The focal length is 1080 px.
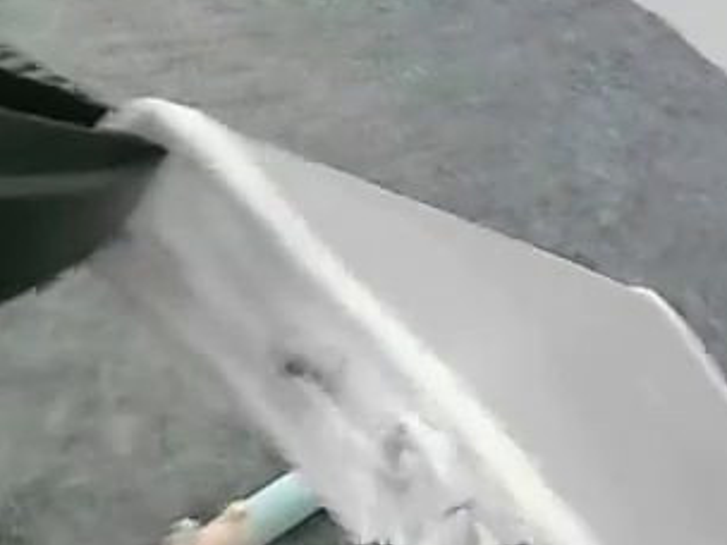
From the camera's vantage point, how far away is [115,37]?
1.431 ft

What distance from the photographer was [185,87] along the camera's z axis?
0.425 metres

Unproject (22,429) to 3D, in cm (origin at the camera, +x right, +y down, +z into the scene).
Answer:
(-8.4, 4.0, 28.3)

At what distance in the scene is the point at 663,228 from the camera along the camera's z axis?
1.415ft

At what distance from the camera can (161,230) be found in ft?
0.650

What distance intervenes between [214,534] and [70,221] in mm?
124

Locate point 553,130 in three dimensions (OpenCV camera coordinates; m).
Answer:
(0.081, -0.061, 0.459)

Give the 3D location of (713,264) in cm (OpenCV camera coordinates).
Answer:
(14.1, -0.4, 42.4)

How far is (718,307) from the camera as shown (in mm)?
408

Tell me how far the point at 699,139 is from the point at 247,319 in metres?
0.341

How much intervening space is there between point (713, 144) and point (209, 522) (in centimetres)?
30.9

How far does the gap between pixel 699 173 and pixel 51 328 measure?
0.931 ft

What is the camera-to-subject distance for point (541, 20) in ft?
1.690

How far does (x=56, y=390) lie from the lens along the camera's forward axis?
0.292 metres

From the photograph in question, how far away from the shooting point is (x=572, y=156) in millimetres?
451

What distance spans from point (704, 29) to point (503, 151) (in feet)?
0.481

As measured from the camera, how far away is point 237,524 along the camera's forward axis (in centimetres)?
27.4
